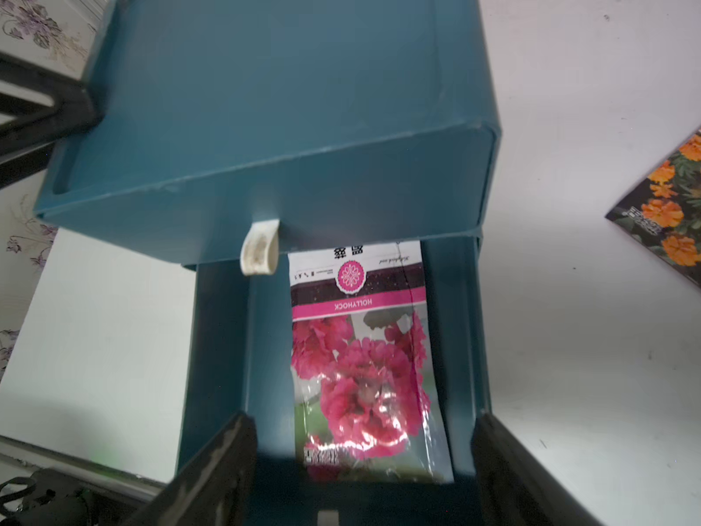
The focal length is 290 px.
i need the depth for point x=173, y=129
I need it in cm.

Around 11.6 cm.

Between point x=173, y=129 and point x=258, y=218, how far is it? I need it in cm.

Just about 4.5 cm.

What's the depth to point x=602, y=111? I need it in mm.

About 282 mm.

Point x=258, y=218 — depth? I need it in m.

Somewhere near 0.122 m.

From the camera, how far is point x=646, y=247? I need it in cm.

I'd say 24.0 cm.

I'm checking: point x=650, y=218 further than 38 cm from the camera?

no

